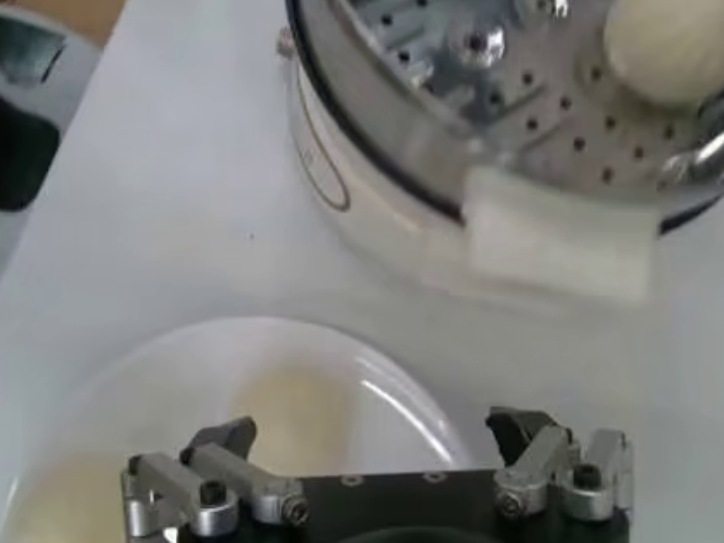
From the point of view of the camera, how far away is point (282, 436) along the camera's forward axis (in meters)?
0.385

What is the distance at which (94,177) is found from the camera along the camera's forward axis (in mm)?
415

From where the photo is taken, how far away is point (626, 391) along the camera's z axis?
455 millimetres

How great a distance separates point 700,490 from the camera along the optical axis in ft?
1.459

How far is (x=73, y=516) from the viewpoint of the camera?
1.134 ft

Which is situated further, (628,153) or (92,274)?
(92,274)

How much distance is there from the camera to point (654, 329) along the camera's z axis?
0.473 m

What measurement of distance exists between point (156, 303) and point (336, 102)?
20.2 centimetres

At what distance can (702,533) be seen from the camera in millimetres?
436

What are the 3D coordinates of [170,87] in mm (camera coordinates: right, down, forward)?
(-151, -144, 445)

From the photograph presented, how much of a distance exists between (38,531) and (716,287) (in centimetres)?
54.8

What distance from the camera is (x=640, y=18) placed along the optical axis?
313 mm

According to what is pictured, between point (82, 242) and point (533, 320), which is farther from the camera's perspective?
point (533, 320)

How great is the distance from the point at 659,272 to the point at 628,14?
244 millimetres

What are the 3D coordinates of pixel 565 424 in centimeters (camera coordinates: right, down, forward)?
(15.7, 11.8, 43.8)

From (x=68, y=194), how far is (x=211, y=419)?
0.194m

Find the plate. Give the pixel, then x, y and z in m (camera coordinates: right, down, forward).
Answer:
(372, 370), at (0.007, 0.070, 0.397)

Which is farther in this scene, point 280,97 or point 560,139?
point 280,97
